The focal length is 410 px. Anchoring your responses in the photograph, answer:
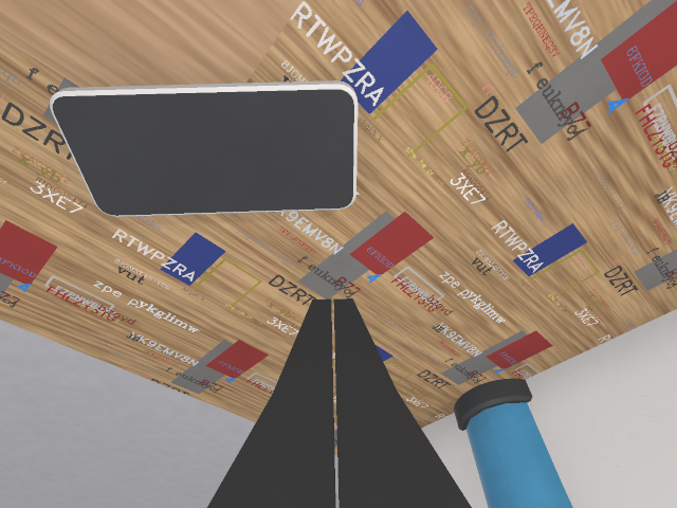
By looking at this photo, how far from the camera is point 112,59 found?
0.638ft

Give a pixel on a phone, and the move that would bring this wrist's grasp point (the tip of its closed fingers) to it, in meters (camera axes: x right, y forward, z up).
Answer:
(213, 146), offset (-0.065, 0.114, 0.073)

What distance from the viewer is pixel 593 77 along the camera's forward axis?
20.9 centimetres

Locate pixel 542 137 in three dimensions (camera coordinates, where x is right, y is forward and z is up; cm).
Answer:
(11.4, 22.9, 6.6)

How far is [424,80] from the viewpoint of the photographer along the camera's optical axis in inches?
8.16

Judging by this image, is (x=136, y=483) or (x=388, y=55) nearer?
(x=388, y=55)

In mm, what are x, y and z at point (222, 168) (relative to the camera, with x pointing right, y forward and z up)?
(-64, 225, 47)

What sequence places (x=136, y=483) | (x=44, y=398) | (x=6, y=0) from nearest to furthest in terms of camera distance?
(x=6, y=0)
(x=44, y=398)
(x=136, y=483)

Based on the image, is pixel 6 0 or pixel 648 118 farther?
pixel 648 118

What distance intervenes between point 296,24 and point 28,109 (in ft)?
0.473

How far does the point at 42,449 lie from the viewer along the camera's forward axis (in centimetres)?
196.3

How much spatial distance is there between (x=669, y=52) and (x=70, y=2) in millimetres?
282

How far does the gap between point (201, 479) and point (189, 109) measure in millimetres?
2538

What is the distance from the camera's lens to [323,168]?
0.747 ft

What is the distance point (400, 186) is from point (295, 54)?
94mm

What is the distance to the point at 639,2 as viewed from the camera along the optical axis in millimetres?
188

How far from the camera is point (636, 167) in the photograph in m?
0.245

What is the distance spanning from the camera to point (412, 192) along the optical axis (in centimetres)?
25.0
